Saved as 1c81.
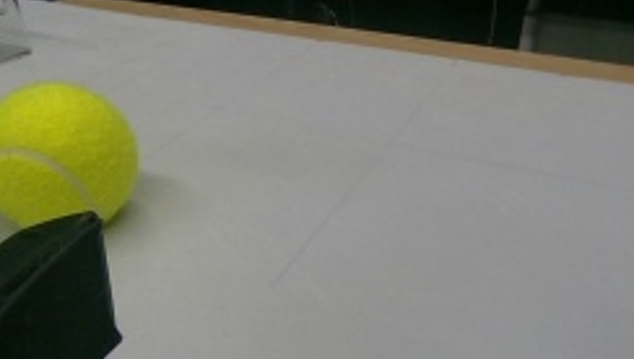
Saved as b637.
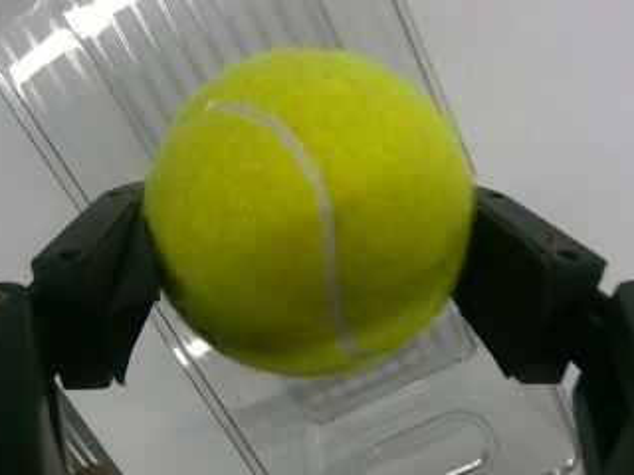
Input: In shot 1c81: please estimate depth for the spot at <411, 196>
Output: approximately 11.2 inches
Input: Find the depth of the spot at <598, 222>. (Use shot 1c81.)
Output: approximately 10.3 inches
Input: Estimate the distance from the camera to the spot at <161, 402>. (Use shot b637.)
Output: approximately 8.4 inches
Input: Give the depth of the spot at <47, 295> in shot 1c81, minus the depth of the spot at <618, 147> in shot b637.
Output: -5.0 inches
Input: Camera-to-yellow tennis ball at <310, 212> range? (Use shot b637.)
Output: approximately 2.4 inches
